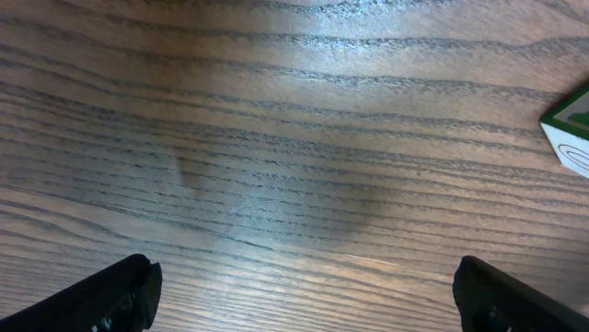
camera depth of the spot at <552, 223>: 15.0 cm.
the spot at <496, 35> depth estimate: 10.2 cm.
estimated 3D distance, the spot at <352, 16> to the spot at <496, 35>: 5.2 cm.
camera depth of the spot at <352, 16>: 9.4 cm.
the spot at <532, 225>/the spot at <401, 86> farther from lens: The spot at <532, 225>.
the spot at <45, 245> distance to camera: 12.1 cm.
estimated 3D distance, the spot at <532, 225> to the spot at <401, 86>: 10.8 cm.
